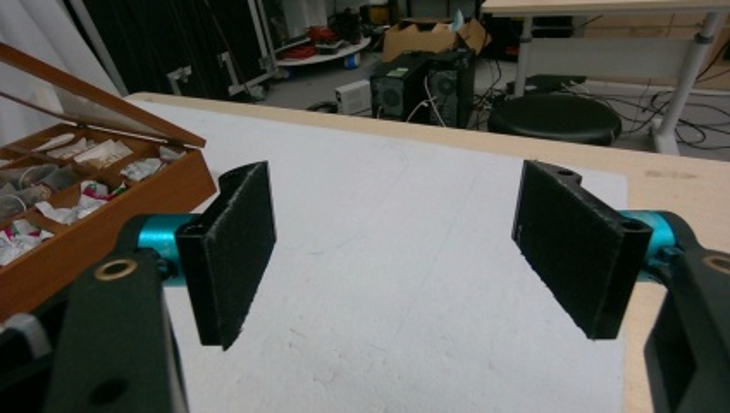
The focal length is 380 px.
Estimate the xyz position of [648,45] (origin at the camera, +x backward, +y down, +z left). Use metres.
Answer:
(-1.441, -0.622, -1.100)

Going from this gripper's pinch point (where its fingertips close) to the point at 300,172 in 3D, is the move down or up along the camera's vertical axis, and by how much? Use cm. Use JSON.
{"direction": "up", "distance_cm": 4.2}

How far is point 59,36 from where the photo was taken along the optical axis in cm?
155.3

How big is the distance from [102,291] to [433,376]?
18.7 cm

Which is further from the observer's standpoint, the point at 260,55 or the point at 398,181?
the point at 260,55

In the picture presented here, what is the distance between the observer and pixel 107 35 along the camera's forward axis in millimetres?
1662

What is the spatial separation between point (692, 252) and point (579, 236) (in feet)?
0.063

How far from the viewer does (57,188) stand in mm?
355

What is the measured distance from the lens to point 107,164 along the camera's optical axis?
1.212ft

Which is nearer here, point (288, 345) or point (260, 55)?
point (288, 345)

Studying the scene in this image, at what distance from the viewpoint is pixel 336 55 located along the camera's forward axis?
9.907 ft

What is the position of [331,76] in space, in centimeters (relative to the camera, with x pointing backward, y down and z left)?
(-298.1, -103.0, 26.7)

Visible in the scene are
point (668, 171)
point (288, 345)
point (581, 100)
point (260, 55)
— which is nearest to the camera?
point (288, 345)

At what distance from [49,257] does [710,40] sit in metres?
1.841

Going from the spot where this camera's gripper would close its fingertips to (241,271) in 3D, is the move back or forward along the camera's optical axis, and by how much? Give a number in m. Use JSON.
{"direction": "back", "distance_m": 0.025}

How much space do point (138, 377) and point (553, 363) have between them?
0.219 metres

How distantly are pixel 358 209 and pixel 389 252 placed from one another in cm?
6.4

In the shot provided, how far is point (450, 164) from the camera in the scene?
1.258 feet

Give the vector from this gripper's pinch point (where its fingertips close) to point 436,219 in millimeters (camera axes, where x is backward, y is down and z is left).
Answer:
(-205, 5, -52)

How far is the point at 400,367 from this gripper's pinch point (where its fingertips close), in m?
0.136

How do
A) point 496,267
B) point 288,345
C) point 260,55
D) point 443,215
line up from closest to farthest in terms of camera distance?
point 288,345 → point 496,267 → point 443,215 → point 260,55

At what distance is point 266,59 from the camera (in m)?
2.696

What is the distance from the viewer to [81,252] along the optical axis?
28.7 cm

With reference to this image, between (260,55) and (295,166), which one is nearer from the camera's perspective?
(295,166)

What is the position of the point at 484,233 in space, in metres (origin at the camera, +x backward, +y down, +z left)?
(-0.296, 0.022, -0.095)

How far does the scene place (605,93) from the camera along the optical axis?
2071 mm

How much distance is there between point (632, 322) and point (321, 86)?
110.45 inches
